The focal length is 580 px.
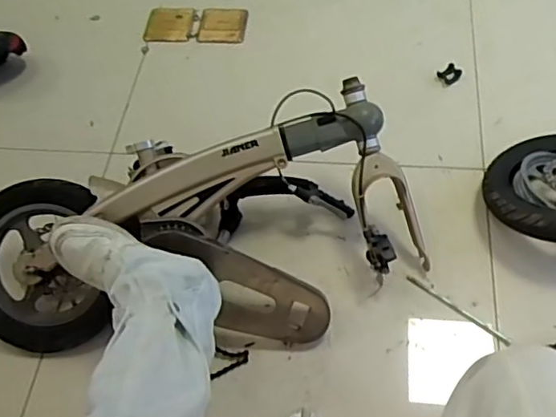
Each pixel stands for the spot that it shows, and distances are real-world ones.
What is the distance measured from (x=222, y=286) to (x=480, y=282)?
0.462 metres

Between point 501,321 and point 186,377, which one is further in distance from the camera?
point 501,321

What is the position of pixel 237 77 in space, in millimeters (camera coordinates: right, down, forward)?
(-92, -299, 1337)

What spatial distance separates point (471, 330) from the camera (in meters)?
0.990

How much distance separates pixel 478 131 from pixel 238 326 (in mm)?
657

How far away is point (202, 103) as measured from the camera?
1.310m

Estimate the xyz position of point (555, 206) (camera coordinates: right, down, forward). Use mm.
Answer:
(504, -4, 1032)

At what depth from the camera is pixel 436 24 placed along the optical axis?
4.527 ft

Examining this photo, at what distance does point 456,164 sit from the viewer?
46.42 inches

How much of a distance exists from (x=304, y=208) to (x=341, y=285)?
18.2 cm

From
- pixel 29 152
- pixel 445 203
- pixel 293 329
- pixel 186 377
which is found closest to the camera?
pixel 186 377

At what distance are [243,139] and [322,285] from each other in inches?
11.65

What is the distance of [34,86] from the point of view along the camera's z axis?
4.905 ft

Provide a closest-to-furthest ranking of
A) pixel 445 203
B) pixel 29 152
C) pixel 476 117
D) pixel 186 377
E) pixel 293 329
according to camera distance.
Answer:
1. pixel 186 377
2. pixel 293 329
3. pixel 445 203
4. pixel 476 117
5. pixel 29 152

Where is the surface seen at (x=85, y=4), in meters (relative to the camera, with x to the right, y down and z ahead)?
(-0.525, -0.558, 1.625)

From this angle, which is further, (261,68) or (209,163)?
(261,68)

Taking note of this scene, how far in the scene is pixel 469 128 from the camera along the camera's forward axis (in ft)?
4.010

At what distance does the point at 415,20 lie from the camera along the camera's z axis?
1374 millimetres

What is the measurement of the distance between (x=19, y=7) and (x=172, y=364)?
1389mm

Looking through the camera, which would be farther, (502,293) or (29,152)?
(29,152)

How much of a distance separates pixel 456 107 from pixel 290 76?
0.372 meters

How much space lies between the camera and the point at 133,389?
1.850 ft

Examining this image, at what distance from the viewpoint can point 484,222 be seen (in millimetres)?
1095
